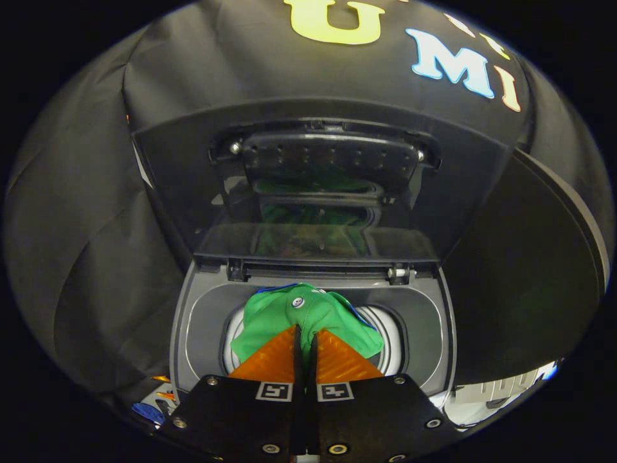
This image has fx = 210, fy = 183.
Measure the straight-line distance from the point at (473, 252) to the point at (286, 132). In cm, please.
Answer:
34.7 cm
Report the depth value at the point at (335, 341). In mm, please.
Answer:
112 mm
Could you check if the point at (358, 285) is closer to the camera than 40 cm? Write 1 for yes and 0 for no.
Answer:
1
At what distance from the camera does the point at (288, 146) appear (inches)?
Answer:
5.9 in
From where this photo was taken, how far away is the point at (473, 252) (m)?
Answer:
0.275 m
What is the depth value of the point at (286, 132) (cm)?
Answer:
14.3 cm
